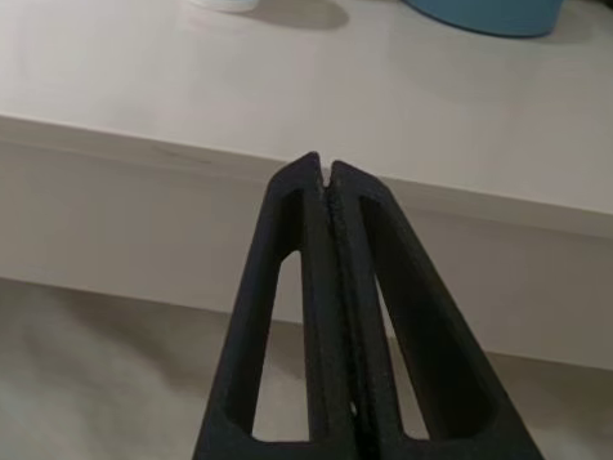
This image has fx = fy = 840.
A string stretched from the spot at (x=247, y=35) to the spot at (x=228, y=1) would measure 40 millimeters.
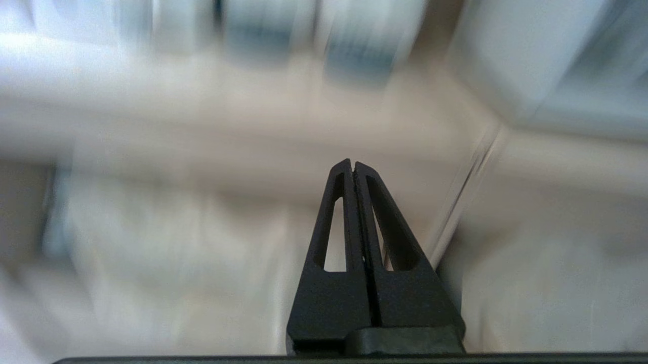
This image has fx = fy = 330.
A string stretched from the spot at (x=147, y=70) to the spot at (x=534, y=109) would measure 509 millimeters.
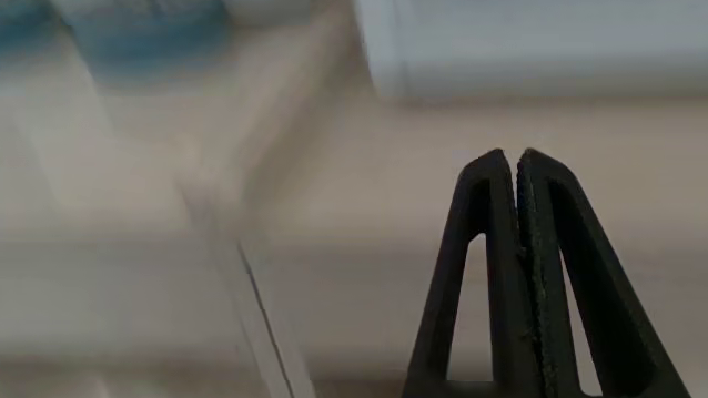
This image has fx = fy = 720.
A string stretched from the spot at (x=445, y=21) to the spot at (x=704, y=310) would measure 220 millimeters.
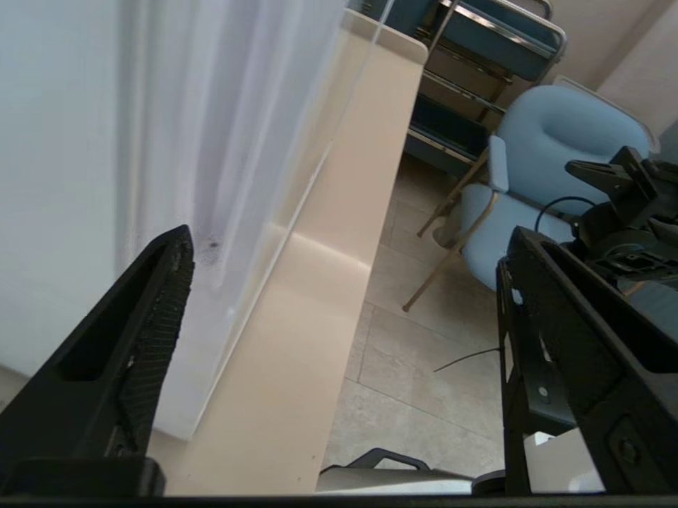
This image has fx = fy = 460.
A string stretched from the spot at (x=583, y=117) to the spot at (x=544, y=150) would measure 221 millimeters.
